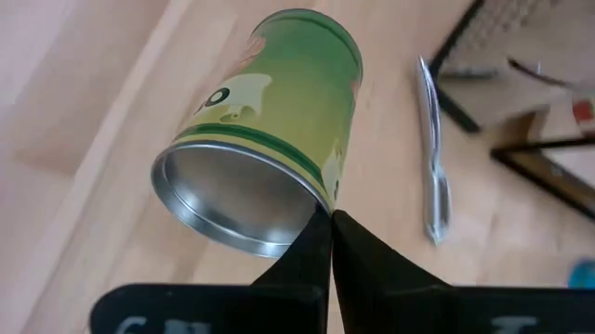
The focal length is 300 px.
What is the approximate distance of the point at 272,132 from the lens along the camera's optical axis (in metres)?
0.098

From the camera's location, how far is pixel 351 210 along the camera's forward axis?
24.3 cm

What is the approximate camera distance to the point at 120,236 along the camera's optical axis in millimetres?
195

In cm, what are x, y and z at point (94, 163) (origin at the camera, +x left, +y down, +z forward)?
(13.4, -0.5, 19.4)

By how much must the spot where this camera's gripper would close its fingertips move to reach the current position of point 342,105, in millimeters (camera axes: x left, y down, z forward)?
(-8, -47, 18)

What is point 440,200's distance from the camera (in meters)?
0.256

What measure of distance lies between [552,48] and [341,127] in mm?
164

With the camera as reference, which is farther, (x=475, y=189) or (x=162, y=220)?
(x=475, y=189)

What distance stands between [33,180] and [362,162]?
0.741 feet

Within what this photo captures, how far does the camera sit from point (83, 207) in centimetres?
19.0

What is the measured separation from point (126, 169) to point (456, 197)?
269 millimetres

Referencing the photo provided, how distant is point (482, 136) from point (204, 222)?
0.896ft

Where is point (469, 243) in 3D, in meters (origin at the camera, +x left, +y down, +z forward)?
(-0.155, 0.067, 0.274)

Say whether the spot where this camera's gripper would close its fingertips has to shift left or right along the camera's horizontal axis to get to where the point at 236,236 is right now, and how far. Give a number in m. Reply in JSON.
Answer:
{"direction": "left", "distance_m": 0.040}

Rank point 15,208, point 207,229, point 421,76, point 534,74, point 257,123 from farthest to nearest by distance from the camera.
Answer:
1. point 421,76
2. point 534,74
3. point 15,208
4. point 207,229
5. point 257,123

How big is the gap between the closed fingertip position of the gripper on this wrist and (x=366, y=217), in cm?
14.5

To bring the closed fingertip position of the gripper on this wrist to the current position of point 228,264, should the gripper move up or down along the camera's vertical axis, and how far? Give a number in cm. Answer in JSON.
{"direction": "down", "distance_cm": 4.8}

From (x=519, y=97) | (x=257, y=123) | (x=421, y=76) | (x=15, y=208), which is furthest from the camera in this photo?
(x=421, y=76)

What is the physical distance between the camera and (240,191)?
0.134m

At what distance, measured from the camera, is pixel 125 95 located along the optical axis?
7.95 inches

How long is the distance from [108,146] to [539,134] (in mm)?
335

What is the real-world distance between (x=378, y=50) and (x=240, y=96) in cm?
19.5

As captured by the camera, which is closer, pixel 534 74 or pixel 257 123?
pixel 257 123

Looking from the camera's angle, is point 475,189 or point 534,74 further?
point 475,189

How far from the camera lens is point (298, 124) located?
0.105 meters

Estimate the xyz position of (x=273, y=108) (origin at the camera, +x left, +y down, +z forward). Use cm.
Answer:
(0.9, -2.2, 10.5)

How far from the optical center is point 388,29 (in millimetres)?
266
